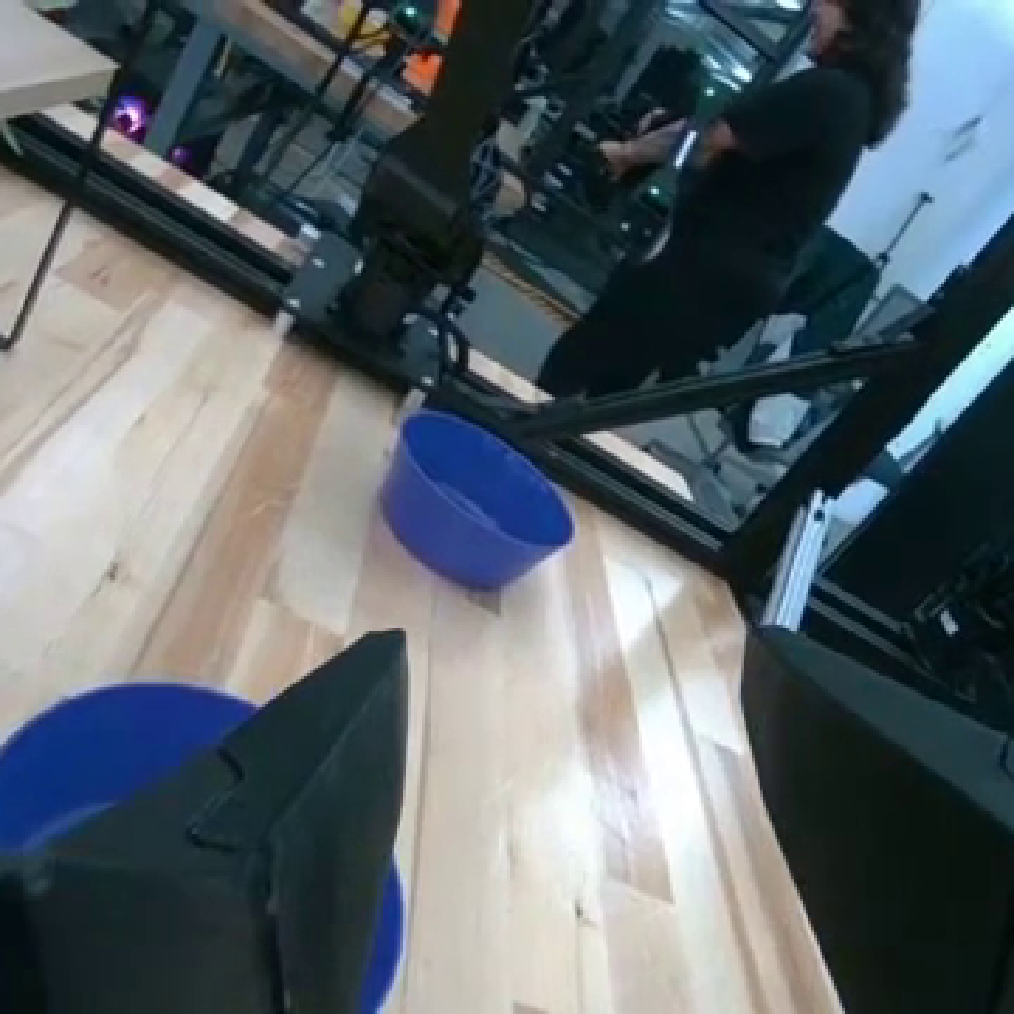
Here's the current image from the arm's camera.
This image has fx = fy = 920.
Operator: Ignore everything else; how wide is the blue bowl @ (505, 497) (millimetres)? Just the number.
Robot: 105
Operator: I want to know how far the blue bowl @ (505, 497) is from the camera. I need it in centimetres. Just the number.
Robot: 60.6
